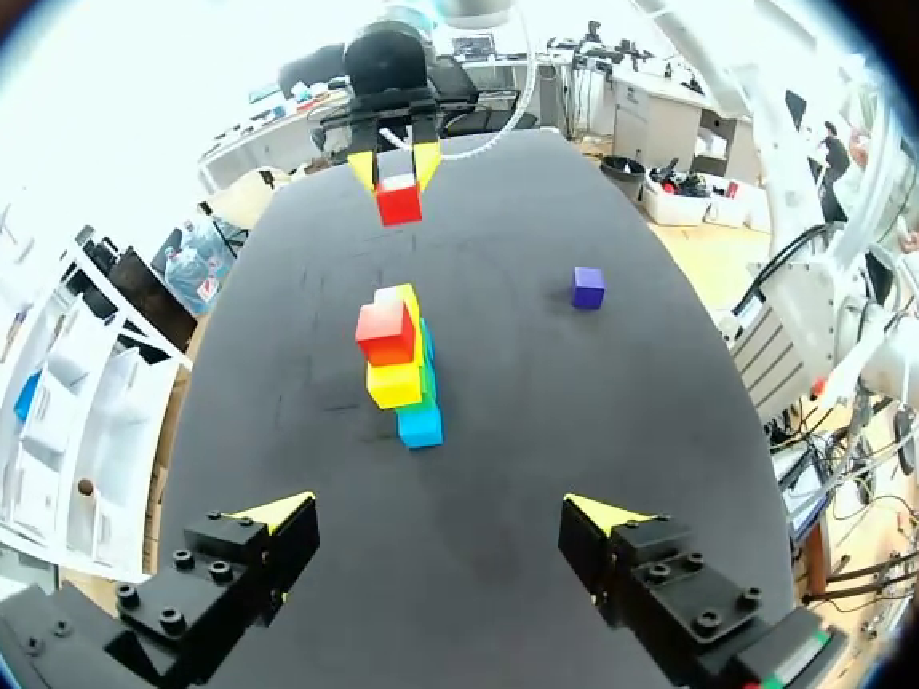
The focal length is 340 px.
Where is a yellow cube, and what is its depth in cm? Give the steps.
Position in the image: (395, 386)
Edge pixels: (366, 386), (422, 386)
Apparent size = 422 - 366 = 56 px
Actual size ≈ 3.7 cm
Distance from the camera = focal length · actual size / apparent size = 340 · 3.7 / 56 = 22.5 cm
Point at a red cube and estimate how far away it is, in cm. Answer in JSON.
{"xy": [384, 336], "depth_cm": 19.9}
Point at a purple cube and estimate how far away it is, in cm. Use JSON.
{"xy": [590, 285], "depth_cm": 30.3}
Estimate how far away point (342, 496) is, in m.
0.273
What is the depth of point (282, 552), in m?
0.076
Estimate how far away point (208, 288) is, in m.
1.716
